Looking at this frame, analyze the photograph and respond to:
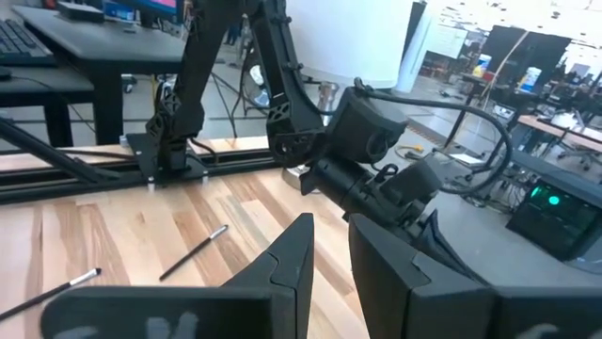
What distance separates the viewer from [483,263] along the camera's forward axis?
6.819ft

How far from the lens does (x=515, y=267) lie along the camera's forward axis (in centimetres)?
210.9

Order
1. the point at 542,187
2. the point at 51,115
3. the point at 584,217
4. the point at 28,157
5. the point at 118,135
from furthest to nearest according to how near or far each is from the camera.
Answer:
1. the point at 542,187
2. the point at 584,217
3. the point at 51,115
4. the point at 118,135
5. the point at 28,157

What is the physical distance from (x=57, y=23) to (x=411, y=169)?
1221 mm

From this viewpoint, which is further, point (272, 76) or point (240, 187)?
point (240, 187)

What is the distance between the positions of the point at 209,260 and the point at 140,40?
2.995 ft

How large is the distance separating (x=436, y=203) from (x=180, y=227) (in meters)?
2.551

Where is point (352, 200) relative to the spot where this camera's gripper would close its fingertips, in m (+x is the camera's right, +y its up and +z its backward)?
(0.042, -0.012, -0.213)

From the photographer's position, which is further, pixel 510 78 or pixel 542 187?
pixel 510 78

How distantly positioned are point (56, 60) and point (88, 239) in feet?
2.171

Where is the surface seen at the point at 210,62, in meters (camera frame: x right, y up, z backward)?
(-0.144, 0.169, -0.477)

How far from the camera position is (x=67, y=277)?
1.277 feet

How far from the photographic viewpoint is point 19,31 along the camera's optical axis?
2.964 feet

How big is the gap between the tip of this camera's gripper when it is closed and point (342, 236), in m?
0.501

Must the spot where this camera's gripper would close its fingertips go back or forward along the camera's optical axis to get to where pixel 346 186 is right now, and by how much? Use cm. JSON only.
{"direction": "forward", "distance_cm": 21.6}

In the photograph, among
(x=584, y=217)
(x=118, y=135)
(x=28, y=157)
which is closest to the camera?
(x=28, y=157)

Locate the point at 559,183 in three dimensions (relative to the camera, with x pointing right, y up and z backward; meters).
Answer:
(1.958, -0.094, -2.302)

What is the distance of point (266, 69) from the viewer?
370 mm

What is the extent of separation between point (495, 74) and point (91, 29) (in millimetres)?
3240

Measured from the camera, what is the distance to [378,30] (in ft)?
1.616

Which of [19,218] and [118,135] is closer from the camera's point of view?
[19,218]

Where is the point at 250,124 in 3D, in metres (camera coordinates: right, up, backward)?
(-0.533, 0.476, -3.168)

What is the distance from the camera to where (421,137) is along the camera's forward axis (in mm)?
3960

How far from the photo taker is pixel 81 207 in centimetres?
49.8

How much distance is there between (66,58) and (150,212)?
0.623 meters

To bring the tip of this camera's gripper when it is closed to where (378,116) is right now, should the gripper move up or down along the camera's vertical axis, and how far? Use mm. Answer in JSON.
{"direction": "up", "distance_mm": 72}

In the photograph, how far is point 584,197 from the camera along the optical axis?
219.0cm
